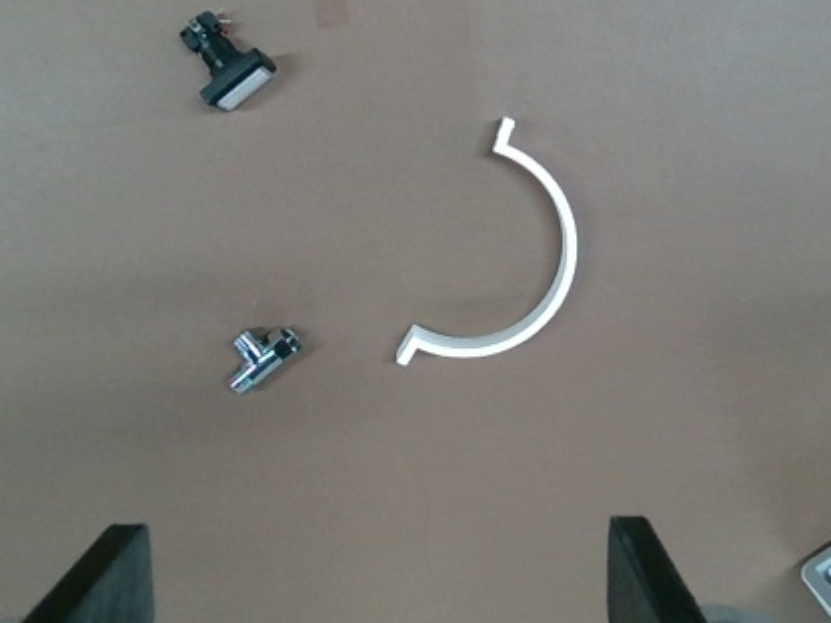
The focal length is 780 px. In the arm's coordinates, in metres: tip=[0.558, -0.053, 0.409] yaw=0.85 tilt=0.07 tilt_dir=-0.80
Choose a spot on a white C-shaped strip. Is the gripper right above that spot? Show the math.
White C-shaped strip: pixel (569, 245)
Spot straight below the gripper: (422, 239)
Gap right in the image ≈ 0.105 m
Gap up in the image ≈ -0.005 m
Image right, in the arm's axes = (cos(yaw), sin(yaw)) = (cos(0.85), sin(0.85)) = (0.660, 0.751)
Image up, in the arm's axes = (-sin(yaw), cos(yaw)) = (-0.751, 0.660)
Move = gap right × image right + gap up × image up = 0.105 × (0.660, 0.751) + (-0.005) × (-0.751, 0.660) = (0.073, 0.076) m
New position = tip + move = (0.558, -0.053) + (0.073, 0.076) = (0.631, 0.023) m
Length of the move = √(0.073² + 0.076²) = 0.105 m
Lined up (within 0.02 m)? 0.105 ≥ 0.02, so no
